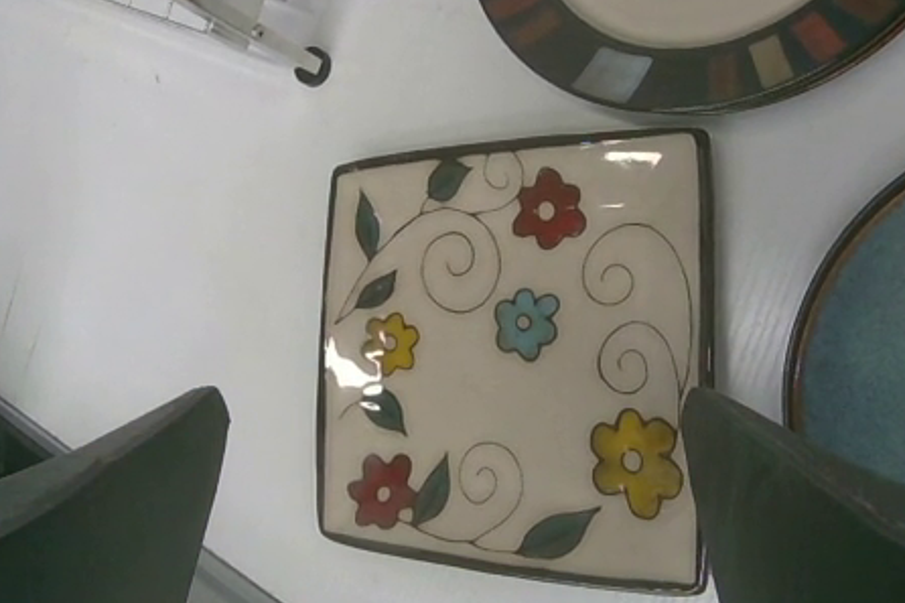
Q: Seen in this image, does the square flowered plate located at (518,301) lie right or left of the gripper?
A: Right
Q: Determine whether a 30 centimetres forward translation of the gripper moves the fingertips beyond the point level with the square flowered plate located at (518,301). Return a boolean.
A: True
